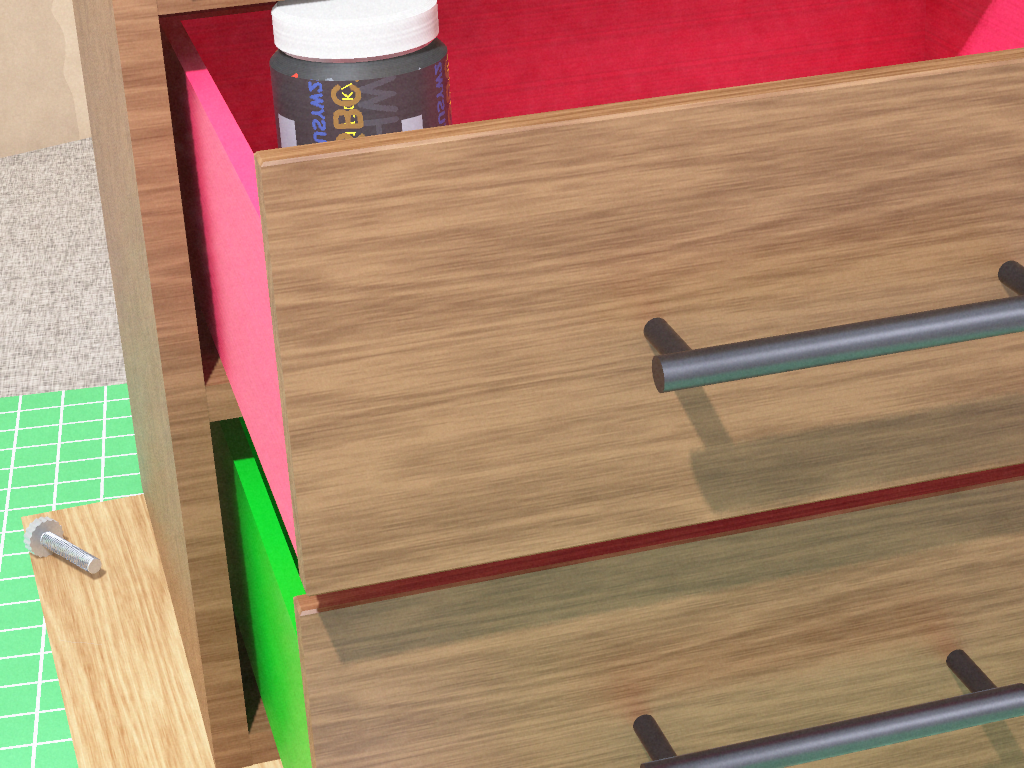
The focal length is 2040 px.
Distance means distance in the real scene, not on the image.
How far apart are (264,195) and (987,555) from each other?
29.6 cm

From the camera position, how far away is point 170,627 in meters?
0.928

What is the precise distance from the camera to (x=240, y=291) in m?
0.673

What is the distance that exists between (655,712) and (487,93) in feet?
0.934

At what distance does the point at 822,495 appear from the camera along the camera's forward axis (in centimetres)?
64.9

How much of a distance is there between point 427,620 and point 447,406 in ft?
0.287

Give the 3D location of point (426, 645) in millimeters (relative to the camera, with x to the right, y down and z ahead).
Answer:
(-27, 84, 656)

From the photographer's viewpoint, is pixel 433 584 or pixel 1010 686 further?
pixel 1010 686

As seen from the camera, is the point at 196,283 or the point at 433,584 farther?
the point at 196,283

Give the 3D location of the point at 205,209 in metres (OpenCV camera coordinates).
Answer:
(-0.111, -0.063, 0.742)

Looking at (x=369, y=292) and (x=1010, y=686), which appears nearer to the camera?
(x=369, y=292)

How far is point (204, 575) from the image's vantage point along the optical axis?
2.583 feet

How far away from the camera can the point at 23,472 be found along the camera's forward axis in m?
1.078

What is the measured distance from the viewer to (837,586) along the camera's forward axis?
693 millimetres

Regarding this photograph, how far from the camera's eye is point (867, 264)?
2.034ft

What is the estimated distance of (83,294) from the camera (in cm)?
311.2

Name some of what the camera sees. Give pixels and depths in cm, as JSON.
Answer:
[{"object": "bolt", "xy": [52, 540], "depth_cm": 98.2}]

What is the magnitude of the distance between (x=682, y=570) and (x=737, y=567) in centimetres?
2.0
